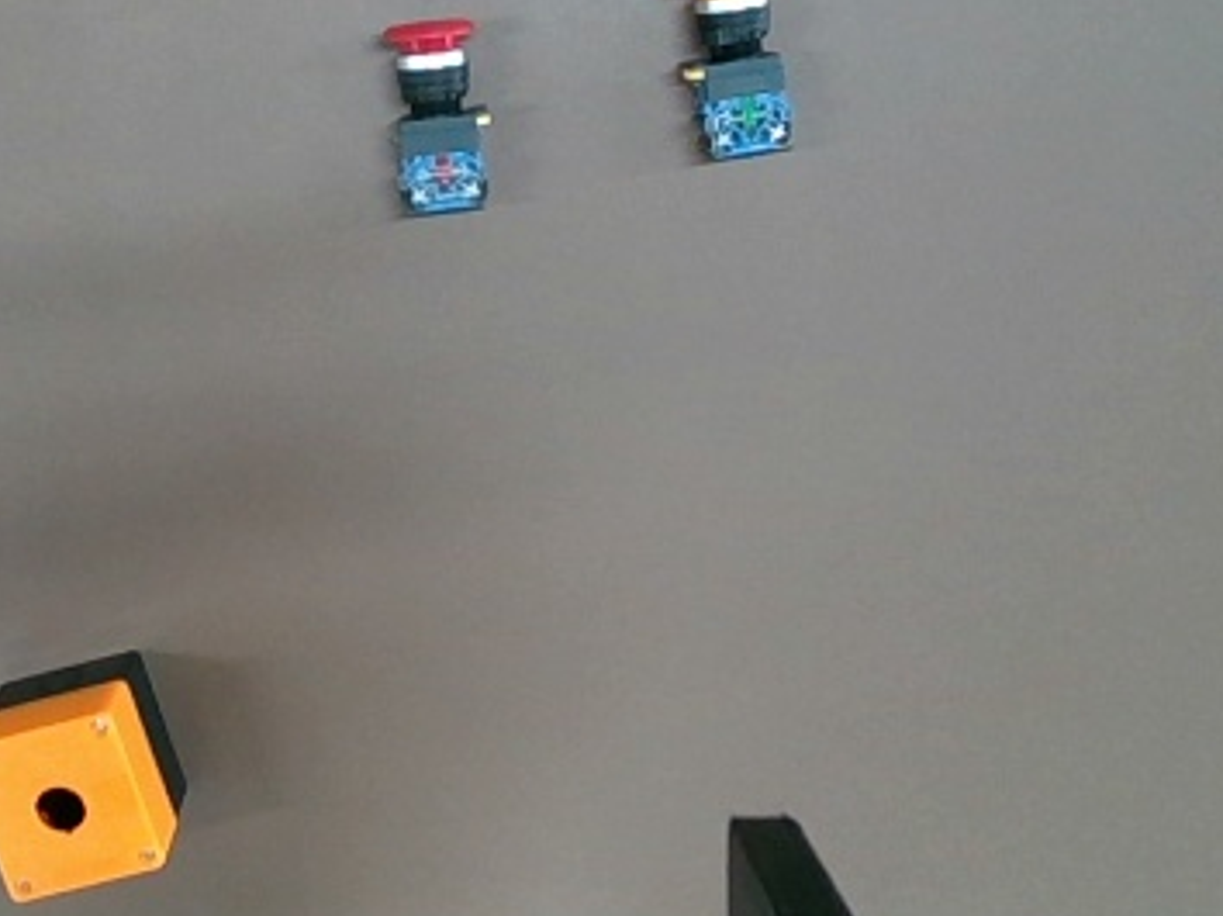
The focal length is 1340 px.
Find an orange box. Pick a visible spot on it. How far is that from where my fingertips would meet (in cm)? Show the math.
Where the fingertips would meet: pixel (335, 845), depth ≈ 16.4 cm
Orange box: pixel (67, 779), depth ≈ 57.4 cm
Forward = object depth − fingertip depth = 57.4 − 16.4 = 41.0 cm
Right of the fingertips ≈ -14.2 cm
Down from the fingertips ≈ 12.2 cm
Distance = √(forward² + right² + down²) = √(41.0² + (-14.2)² + 12.2²) = 45.1 cm
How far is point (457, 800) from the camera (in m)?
0.643
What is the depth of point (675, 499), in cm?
60.9
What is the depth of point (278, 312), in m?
0.590
